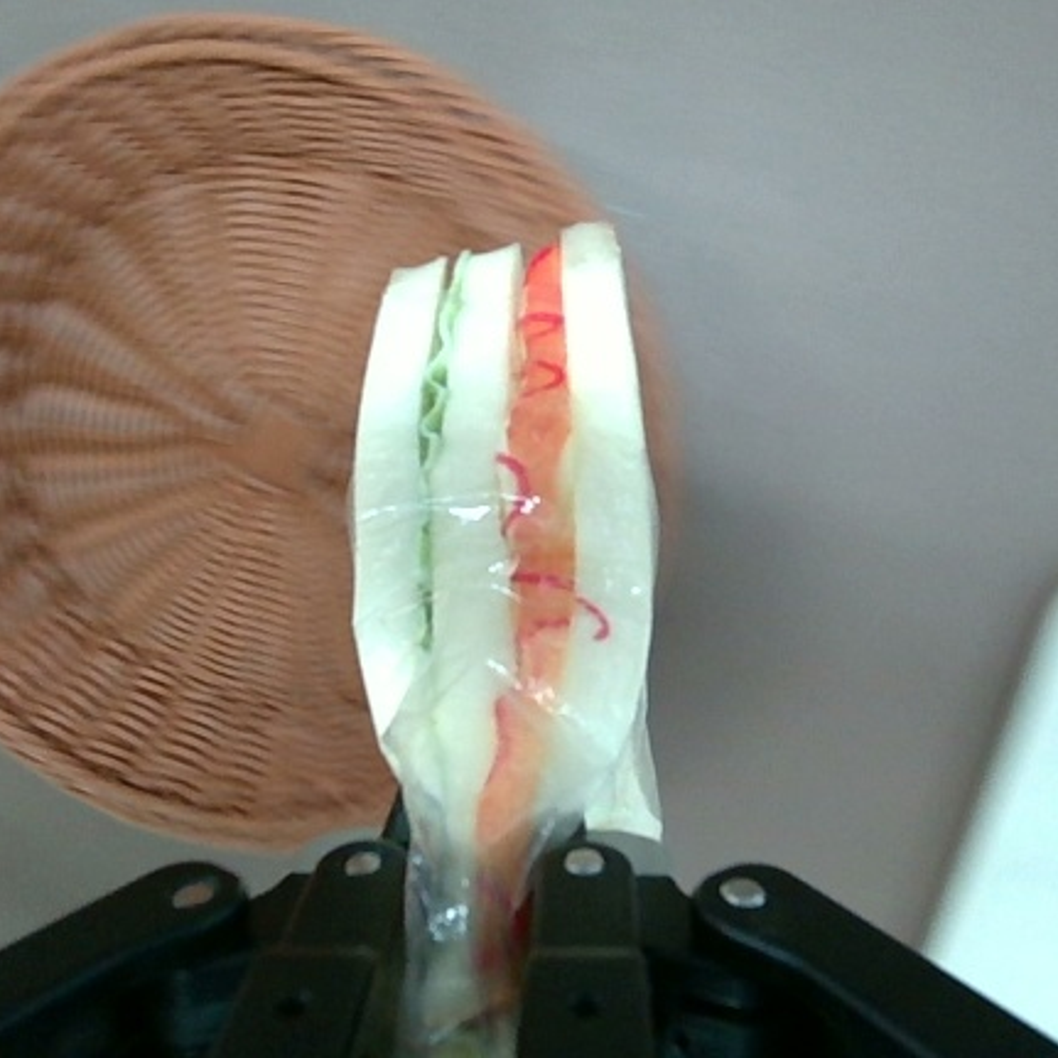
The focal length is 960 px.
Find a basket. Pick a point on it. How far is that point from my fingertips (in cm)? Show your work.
Where the fingertips would meet: at (503, 786), depth ≈ 16.3 cm
Basket: at (128, 273), depth ≈ 36.2 cm
Forward = object depth - fingertip depth = 36.2 - 16.3 = 19.9 cm
Right of the fingertips ≈ -15.8 cm
Down from the fingertips ≈ -13.2 cm
Distance = √(forward² + right² + down²) = √(19.9² + (-15.8)² + (-13.2)²) = 28.6 cm
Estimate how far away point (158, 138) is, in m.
0.338
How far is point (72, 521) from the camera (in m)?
0.379
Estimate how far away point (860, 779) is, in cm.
39.7
